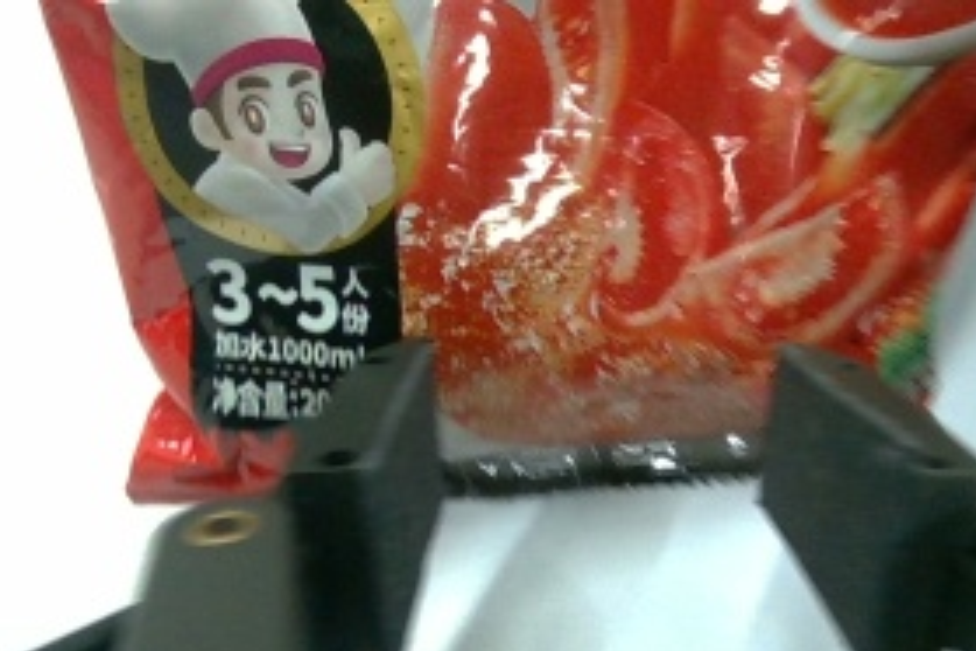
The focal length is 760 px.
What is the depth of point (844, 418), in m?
0.09
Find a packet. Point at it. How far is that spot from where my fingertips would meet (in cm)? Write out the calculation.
Where the fingertips would meet: at (620, 434), depth ≈ 11.2 cm
Packet: at (659, 194), depth ≈ 12.5 cm
Ahead = object depth - fingertip depth = 12.5 - 11.2 = 1.3 cm
Right of the fingertips ≈ 0.8 cm
Down from the fingertips ≈ -3.9 cm
Straight-line distance = √(ahead² + right² + down²) = √(1.3² + 0.8² + (-3.9)²) = 4.2 cm
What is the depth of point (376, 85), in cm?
11.3
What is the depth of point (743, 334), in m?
0.13
